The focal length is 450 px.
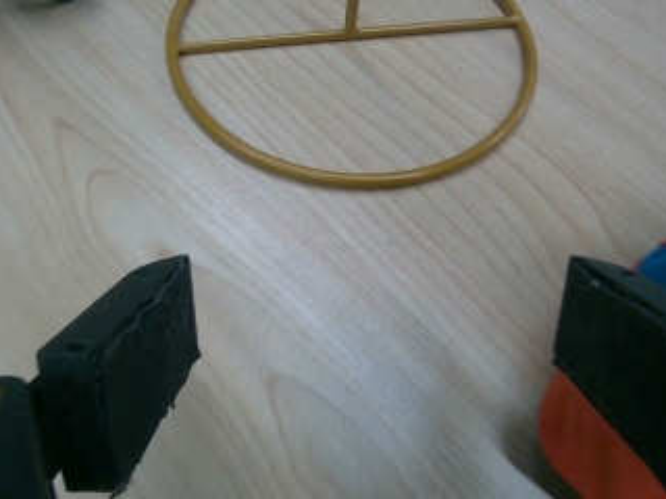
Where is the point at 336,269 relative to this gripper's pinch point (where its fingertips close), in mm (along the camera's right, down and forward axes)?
(-9, 0, 40)

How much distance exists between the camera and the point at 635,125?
7.29 inches

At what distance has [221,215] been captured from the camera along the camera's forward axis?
6.28 inches

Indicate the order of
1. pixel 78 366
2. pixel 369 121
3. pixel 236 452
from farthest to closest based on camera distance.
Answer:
pixel 369 121
pixel 236 452
pixel 78 366

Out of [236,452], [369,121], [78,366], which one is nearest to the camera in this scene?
[78,366]

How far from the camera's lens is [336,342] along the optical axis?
0.465ft

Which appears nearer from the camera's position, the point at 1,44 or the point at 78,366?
the point at 78,366

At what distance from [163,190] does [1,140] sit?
0.067 metres

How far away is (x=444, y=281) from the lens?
0.498ft

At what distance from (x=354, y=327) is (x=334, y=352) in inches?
0.41

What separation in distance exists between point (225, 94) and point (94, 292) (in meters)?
0.092

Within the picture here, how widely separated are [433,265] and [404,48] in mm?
104

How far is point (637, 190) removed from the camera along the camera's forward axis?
0.562 feet

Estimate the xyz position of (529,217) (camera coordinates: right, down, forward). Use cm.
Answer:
(7.2, -1.2, 16.4)

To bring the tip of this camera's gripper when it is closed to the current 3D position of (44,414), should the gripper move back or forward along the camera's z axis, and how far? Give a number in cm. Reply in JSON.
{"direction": "back", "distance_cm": 5.0}

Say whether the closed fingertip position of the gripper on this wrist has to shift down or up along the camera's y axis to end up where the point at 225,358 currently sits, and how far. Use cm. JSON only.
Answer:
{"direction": "down", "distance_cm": 2.7}

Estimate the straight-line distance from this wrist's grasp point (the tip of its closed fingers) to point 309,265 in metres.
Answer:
0.044

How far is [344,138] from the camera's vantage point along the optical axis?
0.176 m

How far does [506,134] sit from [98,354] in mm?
162

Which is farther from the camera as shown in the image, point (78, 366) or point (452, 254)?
point (452, 254)

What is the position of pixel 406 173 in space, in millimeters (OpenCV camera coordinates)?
(27, -28, 164)

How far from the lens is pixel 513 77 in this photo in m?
0.194

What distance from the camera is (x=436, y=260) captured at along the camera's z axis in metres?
0.155

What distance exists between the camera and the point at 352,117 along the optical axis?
181 millimetres

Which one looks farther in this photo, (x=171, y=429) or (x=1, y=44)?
(x=1, y=44)

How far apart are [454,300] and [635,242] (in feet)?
0.240

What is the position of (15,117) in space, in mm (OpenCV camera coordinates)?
(-122, -51, 174)
